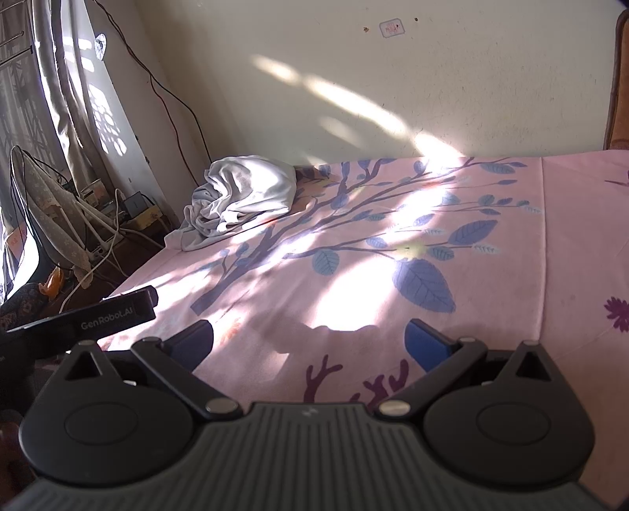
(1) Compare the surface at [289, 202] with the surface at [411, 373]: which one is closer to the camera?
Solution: the surface at [411, 373]
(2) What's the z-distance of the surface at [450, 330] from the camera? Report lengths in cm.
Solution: about 15.5 cm
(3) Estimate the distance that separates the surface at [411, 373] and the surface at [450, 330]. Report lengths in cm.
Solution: about 3.7 cm
